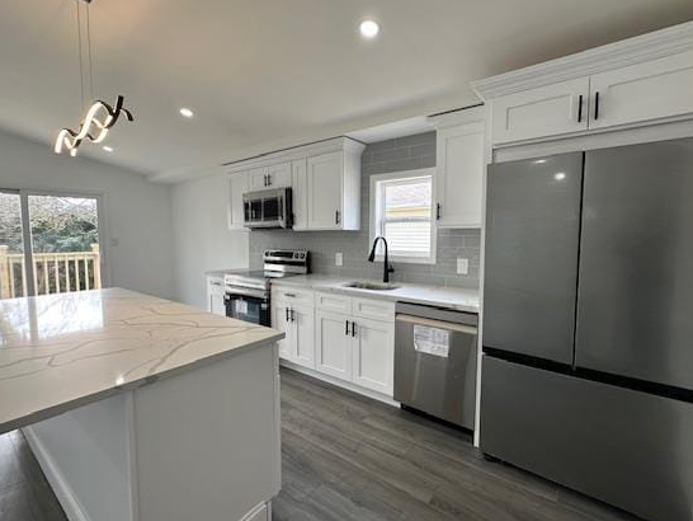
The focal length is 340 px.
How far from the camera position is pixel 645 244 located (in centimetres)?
153

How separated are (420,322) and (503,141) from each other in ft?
4.14

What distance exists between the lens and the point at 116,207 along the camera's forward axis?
5498 millimetres

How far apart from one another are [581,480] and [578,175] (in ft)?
5.06

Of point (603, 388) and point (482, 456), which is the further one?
point (482, 456)

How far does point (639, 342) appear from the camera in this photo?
1570 mm

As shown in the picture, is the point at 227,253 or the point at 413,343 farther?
the point at 227,253

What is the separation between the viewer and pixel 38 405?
858 mm

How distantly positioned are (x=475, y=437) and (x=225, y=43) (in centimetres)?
310

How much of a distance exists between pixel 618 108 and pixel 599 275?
0.80 m

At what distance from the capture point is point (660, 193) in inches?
59.0

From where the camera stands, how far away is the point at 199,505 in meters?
1.31

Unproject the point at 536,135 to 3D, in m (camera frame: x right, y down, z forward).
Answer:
(1.03, -0.68, 1.85)

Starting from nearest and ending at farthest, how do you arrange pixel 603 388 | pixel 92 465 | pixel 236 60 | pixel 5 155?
1. pixel 92 465
2. pixel 603 388
3. pixel 236 60
4. pixel 5 155

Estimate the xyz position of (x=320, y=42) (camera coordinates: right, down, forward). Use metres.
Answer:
(-0.17, -1.41, 2.18)

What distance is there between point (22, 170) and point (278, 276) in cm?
399

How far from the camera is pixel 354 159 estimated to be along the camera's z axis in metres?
3.31

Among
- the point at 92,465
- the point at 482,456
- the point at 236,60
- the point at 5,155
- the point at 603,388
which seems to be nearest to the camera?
the point at 92,465

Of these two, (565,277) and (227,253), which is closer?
(565,277)

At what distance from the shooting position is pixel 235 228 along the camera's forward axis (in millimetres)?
4351

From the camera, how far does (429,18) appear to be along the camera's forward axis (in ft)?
6.11

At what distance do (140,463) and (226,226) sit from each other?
435 cm

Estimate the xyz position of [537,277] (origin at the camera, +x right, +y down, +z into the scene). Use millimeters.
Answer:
(1015, 90, 1820)
